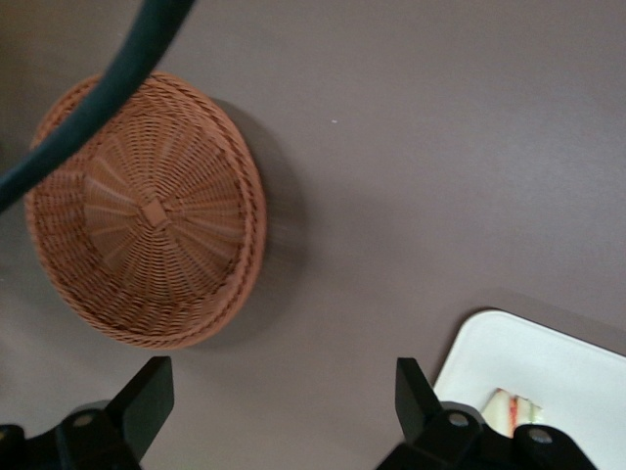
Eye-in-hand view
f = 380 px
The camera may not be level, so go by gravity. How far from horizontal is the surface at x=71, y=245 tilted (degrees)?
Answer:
56 deg
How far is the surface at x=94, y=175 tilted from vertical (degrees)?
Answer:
88 deg
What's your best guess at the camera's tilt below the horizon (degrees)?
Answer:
72 deg
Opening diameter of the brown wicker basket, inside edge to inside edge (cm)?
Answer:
27.3 centimeters
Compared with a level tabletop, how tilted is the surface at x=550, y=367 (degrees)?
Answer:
0 deg
